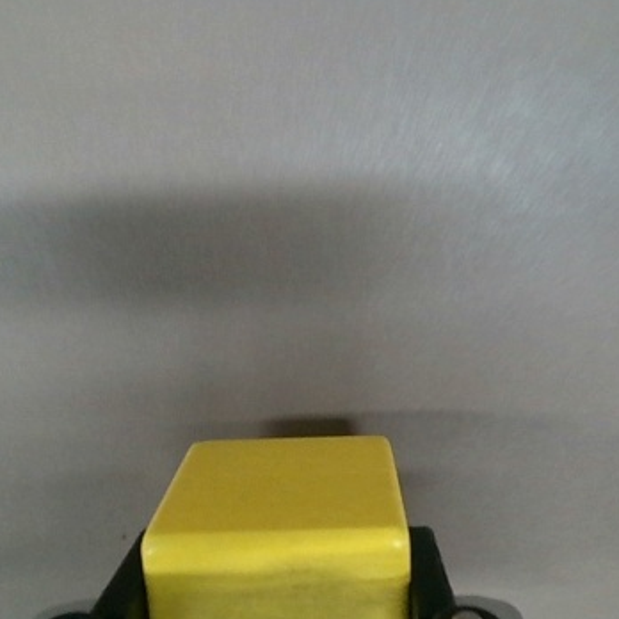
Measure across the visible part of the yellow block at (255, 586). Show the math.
Actual size ~ 4.8 cm
Endpoints: (148, 586), (408, 586)
Apparent size = 408 - 148 = 260 px
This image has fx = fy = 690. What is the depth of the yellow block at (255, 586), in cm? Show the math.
Distance from the camera = focal length * actual size / apparent size = 690 * 4.8 / 260 = 12.7 cm
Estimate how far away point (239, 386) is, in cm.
19.1
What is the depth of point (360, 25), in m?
0.178
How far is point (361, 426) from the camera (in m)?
0.193
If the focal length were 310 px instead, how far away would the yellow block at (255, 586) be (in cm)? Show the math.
Distance from the camera = focal length * actual size / apparent size = 310 * 4.8 / 260 = 5.7 cm
